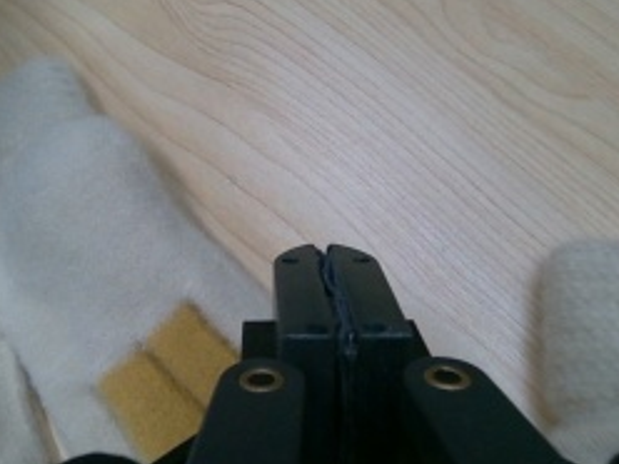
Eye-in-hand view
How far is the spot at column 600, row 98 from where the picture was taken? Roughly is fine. approx. 20 cm
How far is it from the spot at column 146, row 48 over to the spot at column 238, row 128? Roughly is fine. approx. 6 cm
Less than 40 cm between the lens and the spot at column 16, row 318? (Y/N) Y
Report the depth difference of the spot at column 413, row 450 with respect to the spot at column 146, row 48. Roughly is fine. approx. -16 cm
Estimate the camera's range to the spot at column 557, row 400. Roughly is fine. approx. 15 cm
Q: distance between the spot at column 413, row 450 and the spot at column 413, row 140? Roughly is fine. approx. 15 cm
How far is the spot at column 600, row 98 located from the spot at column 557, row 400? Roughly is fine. approx. 12 cm
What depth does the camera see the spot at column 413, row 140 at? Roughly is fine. approx. 20 cm
